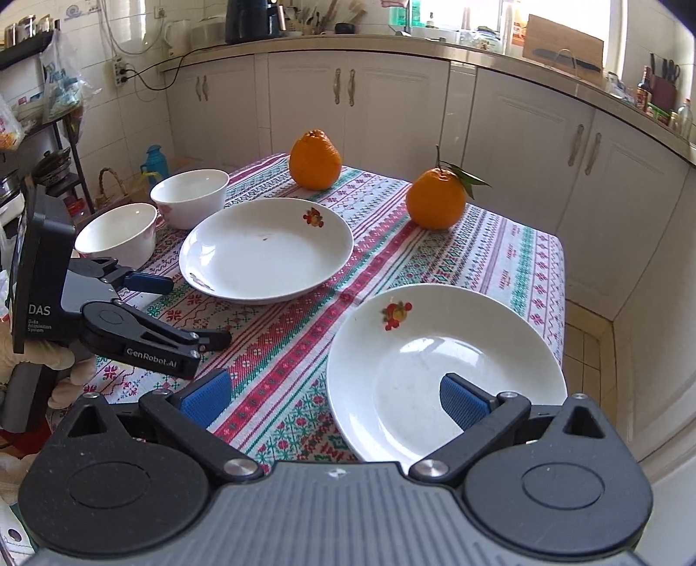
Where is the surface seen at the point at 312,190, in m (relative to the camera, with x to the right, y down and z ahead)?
(-0.039, -0.165, 0.467)

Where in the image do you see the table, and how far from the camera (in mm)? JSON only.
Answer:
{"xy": [513, 253], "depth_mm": 375}

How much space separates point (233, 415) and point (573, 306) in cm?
120.8

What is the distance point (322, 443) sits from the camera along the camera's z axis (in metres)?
0.198

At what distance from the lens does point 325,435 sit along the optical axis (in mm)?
203

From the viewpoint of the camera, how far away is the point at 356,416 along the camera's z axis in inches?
7.70

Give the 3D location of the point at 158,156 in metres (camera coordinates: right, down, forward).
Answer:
(-0.948, -0.756, 1.390)

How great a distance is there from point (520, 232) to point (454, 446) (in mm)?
447

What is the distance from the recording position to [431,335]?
0.261 m

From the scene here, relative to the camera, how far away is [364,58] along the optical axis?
0.859 m

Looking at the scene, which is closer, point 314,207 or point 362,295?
point 362,295

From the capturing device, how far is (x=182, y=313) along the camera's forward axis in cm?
28.0

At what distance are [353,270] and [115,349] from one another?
0.239m

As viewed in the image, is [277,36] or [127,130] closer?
[277,36]

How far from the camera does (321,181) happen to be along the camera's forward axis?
0.452 m

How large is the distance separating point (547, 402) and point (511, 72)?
89.8cm

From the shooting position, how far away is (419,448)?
192mm

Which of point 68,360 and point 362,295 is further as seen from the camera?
point 362,295
